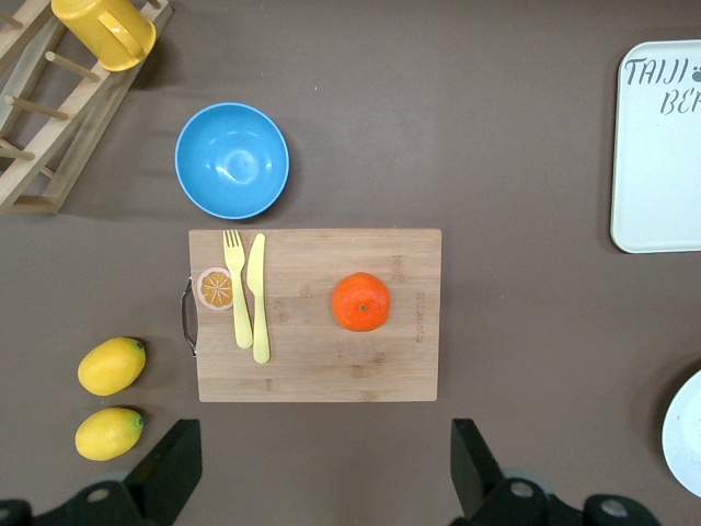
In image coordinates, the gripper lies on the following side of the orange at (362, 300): left.
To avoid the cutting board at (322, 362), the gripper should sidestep right.
